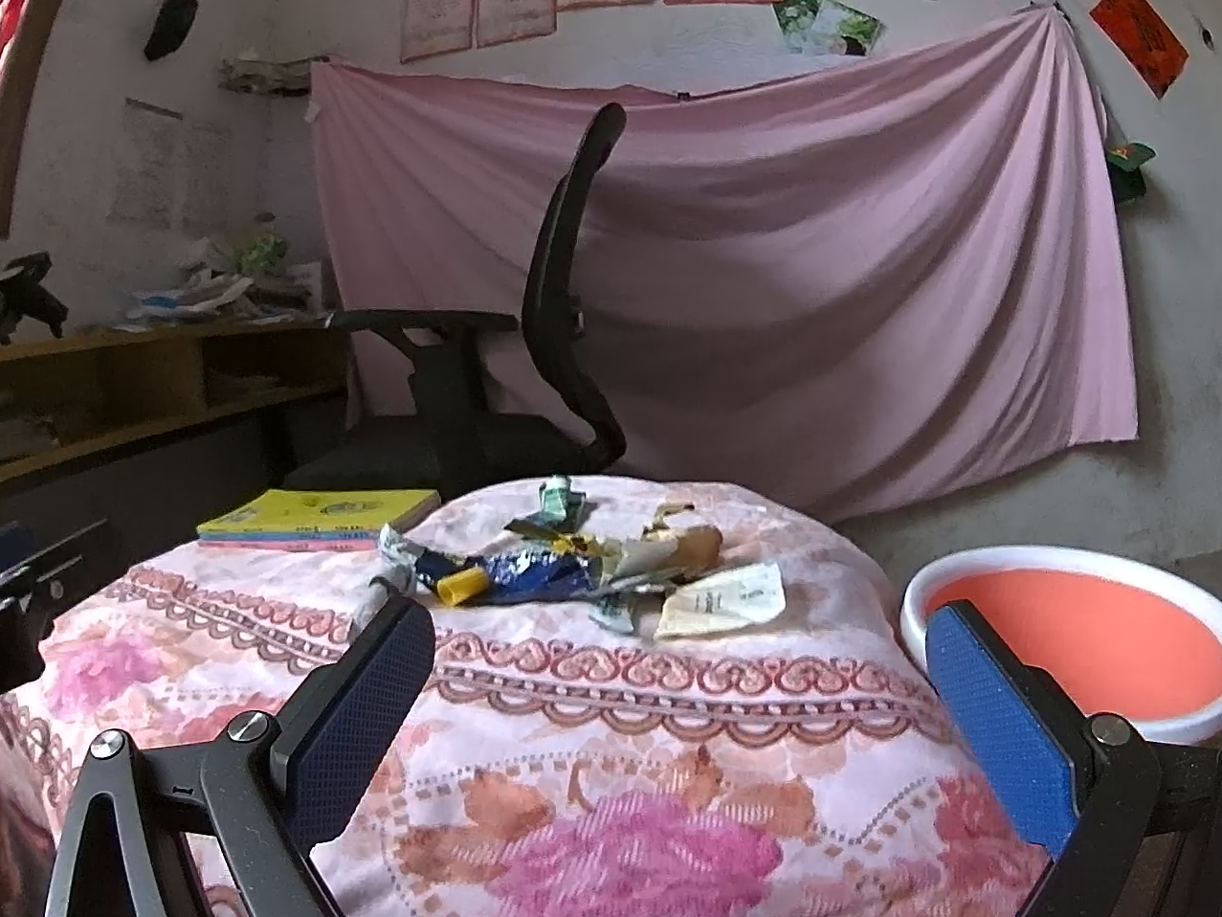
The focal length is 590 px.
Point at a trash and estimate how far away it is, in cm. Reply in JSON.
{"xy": [584, 568], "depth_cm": 31.1}
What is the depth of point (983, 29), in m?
1.035
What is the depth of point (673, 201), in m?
1.117
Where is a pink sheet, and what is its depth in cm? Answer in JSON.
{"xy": [737, 271], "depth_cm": 114.8}
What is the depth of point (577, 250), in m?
1.145
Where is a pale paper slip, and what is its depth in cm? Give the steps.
Pixel: (727, 601)
Edge pixels: (660, 615), (784, 590)
Span in the image = √((784 - 660)² + (615 - 590)²) = 126 px
Actual span ≈ 6.5 cm
Distance = focal length · actual span / span in the image = 590 · 6.5 / 126 = 30.4 cm
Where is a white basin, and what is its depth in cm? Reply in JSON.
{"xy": [1081, 644], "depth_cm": 39.1}
